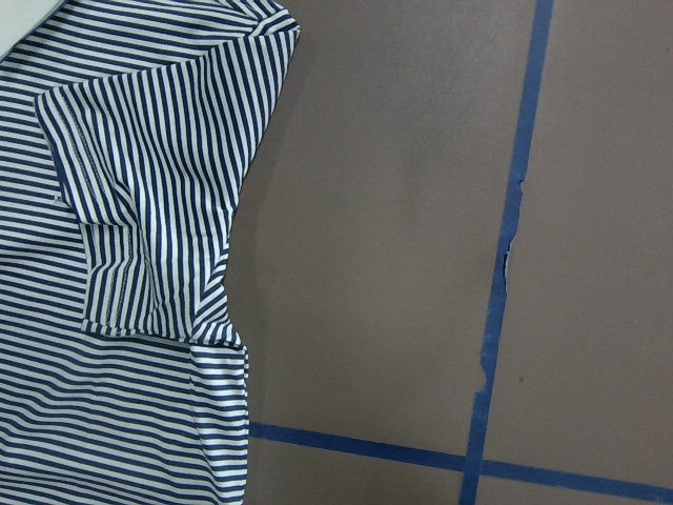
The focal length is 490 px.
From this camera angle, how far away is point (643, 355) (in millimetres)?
293

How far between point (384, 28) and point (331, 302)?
0.17m

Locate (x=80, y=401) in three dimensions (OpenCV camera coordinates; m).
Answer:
(-0.162, 0.094, 0.305)

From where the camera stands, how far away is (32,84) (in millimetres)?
311

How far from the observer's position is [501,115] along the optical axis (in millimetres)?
297

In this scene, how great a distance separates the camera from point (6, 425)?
0.31m

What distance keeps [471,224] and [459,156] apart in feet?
0.14

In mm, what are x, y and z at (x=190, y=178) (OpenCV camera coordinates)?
(-91, -45, 301)

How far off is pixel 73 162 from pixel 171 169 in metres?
0.06

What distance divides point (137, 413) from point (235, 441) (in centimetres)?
6.5

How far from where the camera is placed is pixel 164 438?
30.2cm

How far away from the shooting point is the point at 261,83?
0.30 metres

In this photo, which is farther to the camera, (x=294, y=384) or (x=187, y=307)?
(x=294, y=384)

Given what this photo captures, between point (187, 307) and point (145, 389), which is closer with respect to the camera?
point (187, 307)

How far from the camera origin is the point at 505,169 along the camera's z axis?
297 mm

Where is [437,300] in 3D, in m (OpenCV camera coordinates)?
(0.062, 0.030, 0.300)

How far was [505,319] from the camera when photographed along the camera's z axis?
0.975ft

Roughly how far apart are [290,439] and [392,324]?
96mm

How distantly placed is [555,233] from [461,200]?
60 millimetres

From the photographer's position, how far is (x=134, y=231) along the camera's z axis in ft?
1.00
